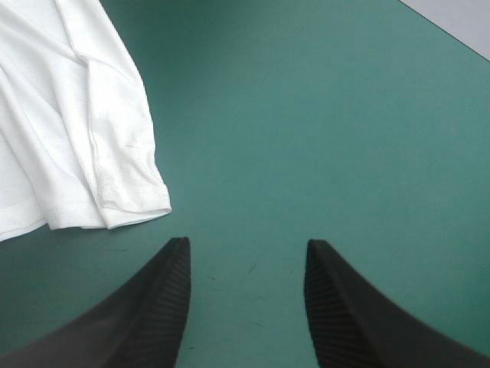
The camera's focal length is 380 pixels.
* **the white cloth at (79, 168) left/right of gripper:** left
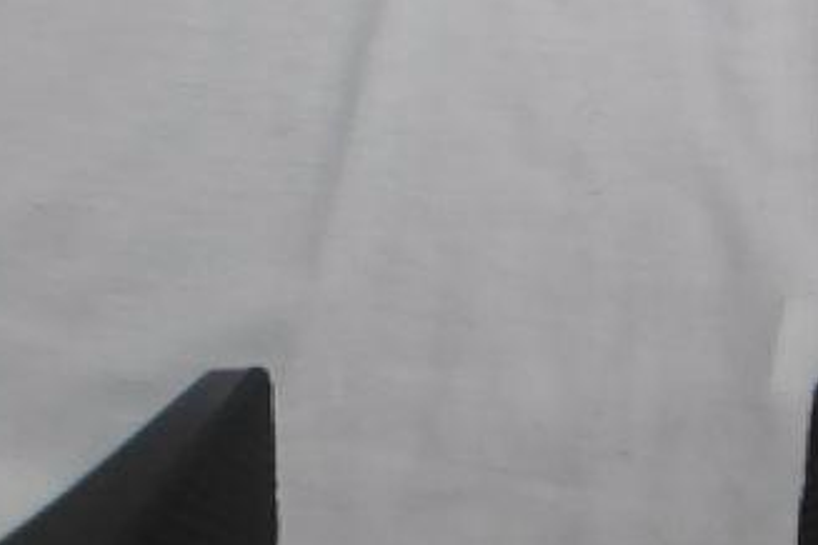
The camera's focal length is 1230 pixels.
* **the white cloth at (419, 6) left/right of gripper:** left
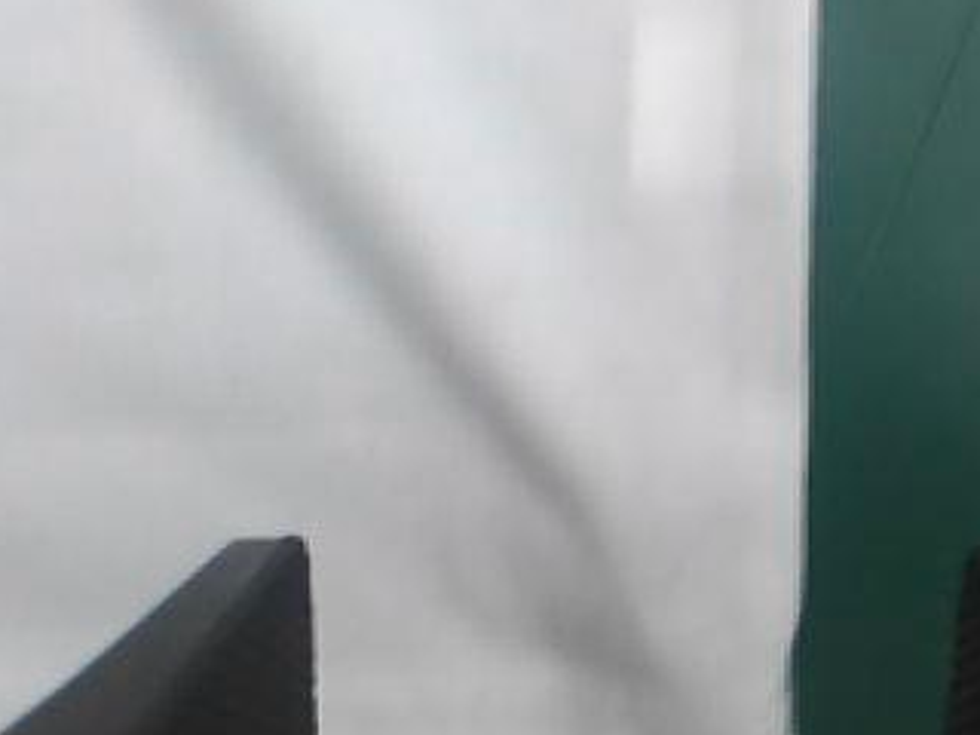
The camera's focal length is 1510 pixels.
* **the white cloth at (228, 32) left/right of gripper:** left
